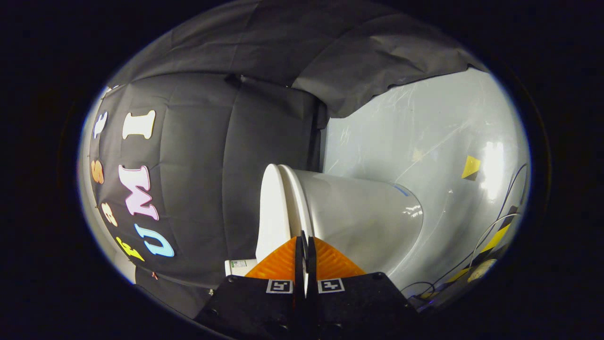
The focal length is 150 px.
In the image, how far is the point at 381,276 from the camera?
60 mm

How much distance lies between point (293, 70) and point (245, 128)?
1.171ft

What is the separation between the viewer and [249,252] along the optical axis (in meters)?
0.759

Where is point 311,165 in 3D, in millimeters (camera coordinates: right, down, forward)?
(28, -67, 786)

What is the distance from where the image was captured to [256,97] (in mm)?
572

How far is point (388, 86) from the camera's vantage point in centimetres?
36.5

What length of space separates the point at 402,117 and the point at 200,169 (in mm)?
766

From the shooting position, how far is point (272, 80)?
578 mm

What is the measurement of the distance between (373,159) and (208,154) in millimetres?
629

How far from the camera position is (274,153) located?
0.667m

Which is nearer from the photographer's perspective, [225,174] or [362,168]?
[362,168]

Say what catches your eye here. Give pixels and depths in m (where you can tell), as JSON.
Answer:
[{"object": "white toilet", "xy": [363, 217]}, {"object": "seat", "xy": [293, 198]}, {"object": "small white box", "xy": [240, 266], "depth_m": 0.414}, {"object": "yellow tape square", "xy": [471, 166]}]

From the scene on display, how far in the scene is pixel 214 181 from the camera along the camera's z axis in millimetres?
589

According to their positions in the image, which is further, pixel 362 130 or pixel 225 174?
pixel 225 174

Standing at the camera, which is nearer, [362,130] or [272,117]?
[362,130]

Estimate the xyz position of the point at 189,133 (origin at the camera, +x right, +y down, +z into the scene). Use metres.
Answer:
(-0.488, -0.207, 0.490)

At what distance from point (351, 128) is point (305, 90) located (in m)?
0.337

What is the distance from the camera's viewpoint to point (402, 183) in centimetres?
34.7
